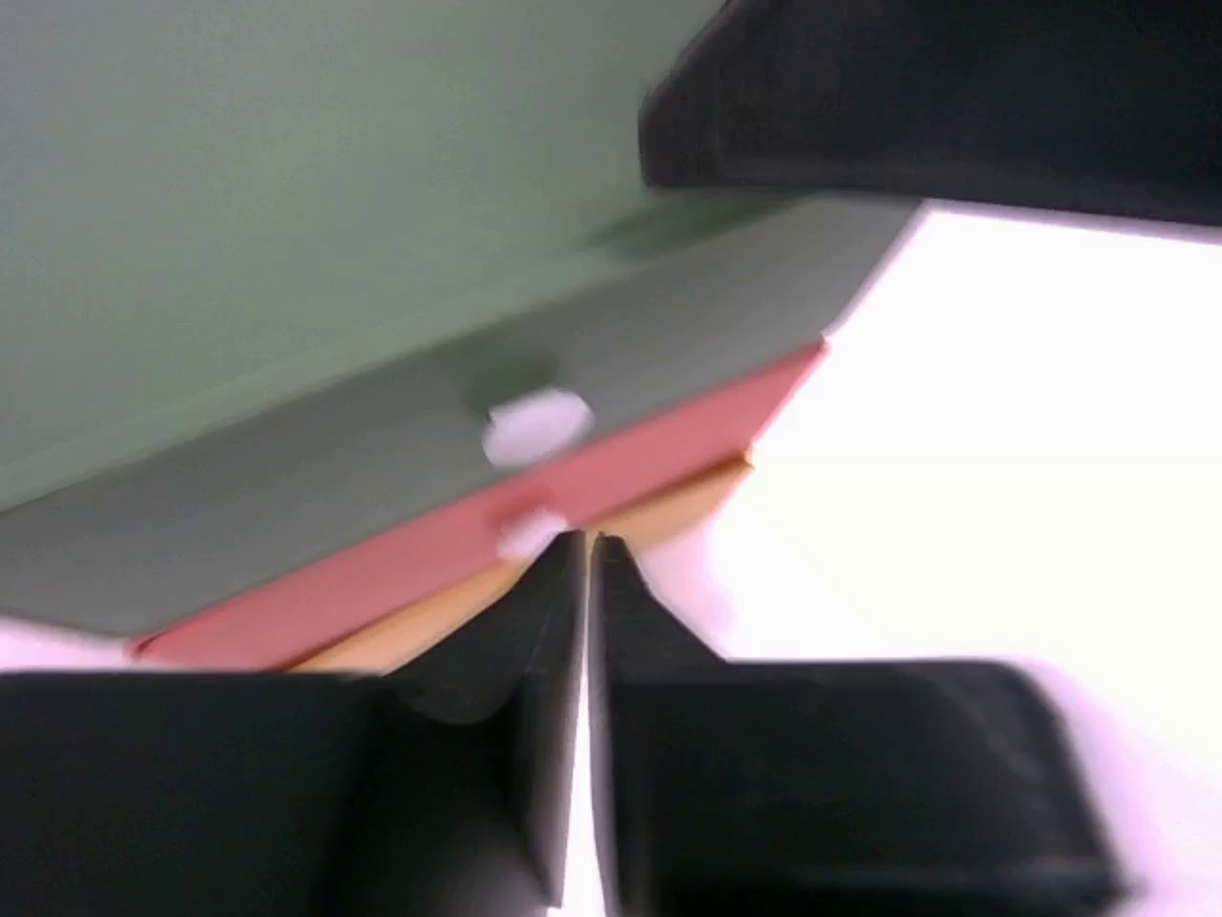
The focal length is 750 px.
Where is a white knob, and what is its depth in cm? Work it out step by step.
Location: (537, 425)
Endpoints: (483, 449), (584, 404)
Size in pixels = √((584 − 483)² + (449 − 404)²) = 111 px
True size ≈ 2.2 cm
Distance = focal length × true size / size in pixels = 750 × 2.2 / 111 = 14.9 cm
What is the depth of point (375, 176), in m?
0.12
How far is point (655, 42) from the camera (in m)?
0.14
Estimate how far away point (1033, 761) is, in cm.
3.2
